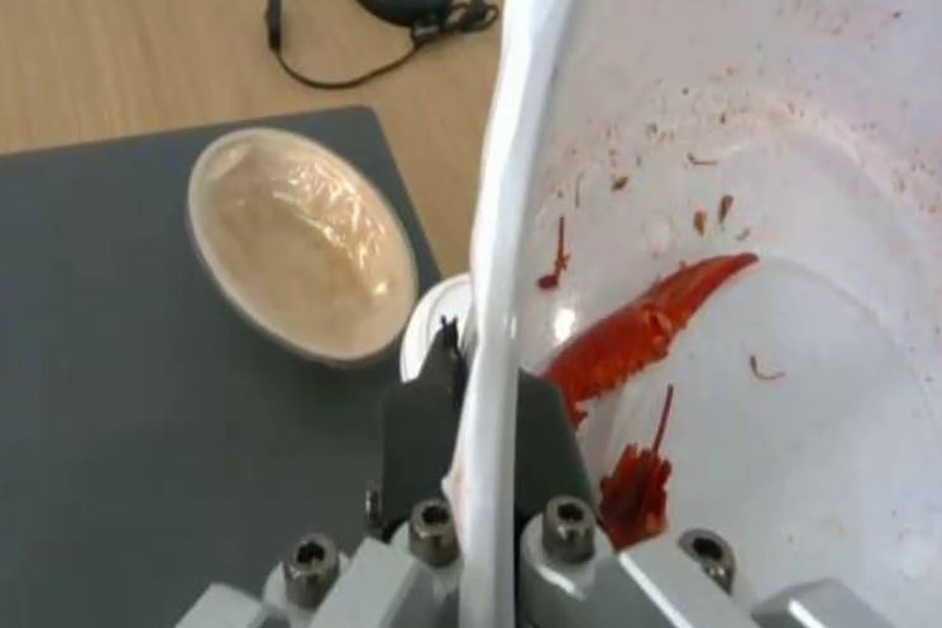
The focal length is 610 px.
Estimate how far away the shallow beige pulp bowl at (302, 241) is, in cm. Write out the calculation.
True span ≈ 15.0 cm
Edges: (241, 312), (361, 175)
Span in pixels = √((361 - 241)² + (312 - 175)²) = 182 px
Depth = focal length · true span / span in pixels = 610 · 15.0 / 182 = 50.3 cm
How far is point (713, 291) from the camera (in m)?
0.168
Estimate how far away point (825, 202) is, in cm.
16.7
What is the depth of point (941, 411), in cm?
16.9
